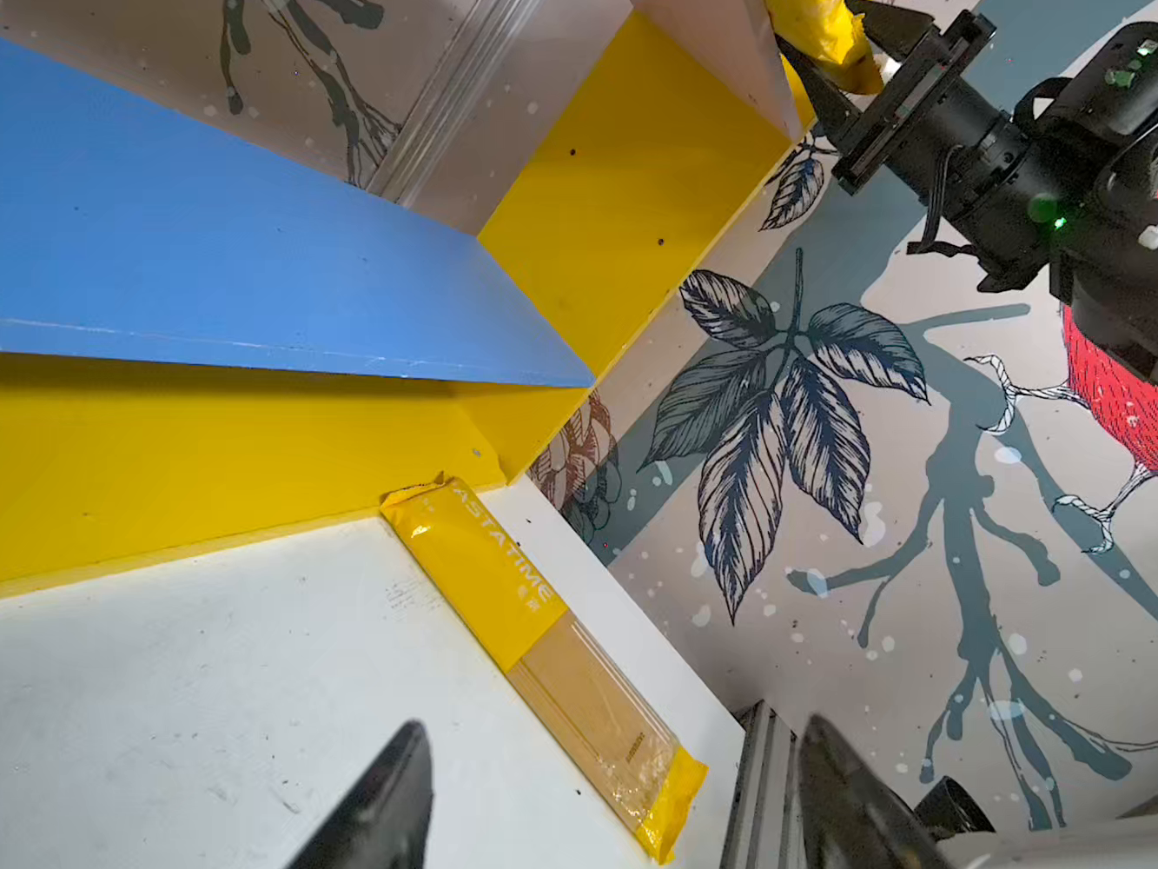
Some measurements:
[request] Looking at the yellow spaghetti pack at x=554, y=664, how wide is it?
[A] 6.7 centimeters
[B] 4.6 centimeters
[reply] A
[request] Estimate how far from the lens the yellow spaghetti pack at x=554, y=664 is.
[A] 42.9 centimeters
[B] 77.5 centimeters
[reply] A
